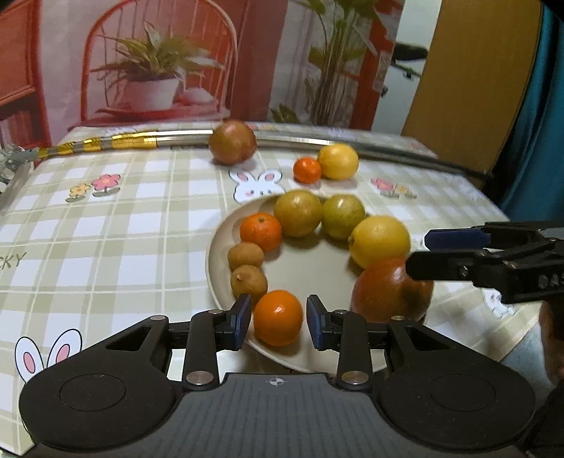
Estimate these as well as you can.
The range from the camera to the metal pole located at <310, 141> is 42.4 centimeters.
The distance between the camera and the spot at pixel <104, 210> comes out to 25.3 centimeters.
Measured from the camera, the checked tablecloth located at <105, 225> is 23.7 centimeters away.
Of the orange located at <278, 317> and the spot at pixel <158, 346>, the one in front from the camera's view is the spot at pixel <158, 346>.
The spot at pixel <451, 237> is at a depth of 19.0 centimeters.
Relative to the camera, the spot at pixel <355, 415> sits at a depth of 4.6 centimeters.
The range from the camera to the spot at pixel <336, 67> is 66.0 centimeters.
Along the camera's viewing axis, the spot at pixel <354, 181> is 38.8 centimeters out.
